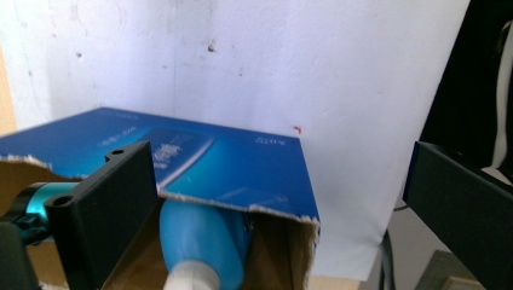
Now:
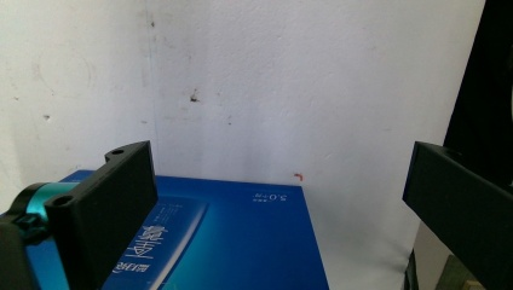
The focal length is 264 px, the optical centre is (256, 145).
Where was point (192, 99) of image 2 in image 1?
[210, 49]
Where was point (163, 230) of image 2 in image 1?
[178, 148]
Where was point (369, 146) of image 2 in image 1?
[363, 106]
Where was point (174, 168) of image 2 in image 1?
[188, 112]
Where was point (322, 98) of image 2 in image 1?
[325, 58]
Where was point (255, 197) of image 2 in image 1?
[257, 139]
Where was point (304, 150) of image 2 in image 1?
[304, 105]
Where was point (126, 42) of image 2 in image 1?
out of view
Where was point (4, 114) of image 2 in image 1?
[42, 49]
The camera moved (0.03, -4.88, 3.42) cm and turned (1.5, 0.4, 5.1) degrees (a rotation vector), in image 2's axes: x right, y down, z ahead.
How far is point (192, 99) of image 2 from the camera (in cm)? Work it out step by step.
Same point in image 1: (210, 49)
Lens distortion: small
With the camera's turn undone = (210, 49) rotated by (-1.5, -0.4, -5.1) degrees = (201, 61)
Parallax in y = 61 - 99 = -38 px
Pixels from centre = 61 - 145 = -84 px
Depth = (focal length · move down - pixels from centre · move ahead) / parallax = (264 · (-4.88) - (-84) · 3.42) / (-38) = (-1288.32 - (-287.28)) / (-38) = -1001.04 / (-38) = 26.3 cm
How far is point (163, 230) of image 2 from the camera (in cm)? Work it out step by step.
Same point in image 1: (178, 148)
Lens distortion: small
With the camera's turn undone = (178, 148) rotated by (-1.5, -0.4, -5.1) degrees = (177, 162)
Parallax in y = 162 - 230 = -68 px
Pixels from centre = 162 - 145 = 17 px
Depth = (focal length · move down - pixels from centre · move ahead) / parallax = (264 · (-4.88) - 17 · 3.42) / (-68) = (-1288.32 - 58.14) / (-68) = -1346.46 / (-68) = 19.8 cm
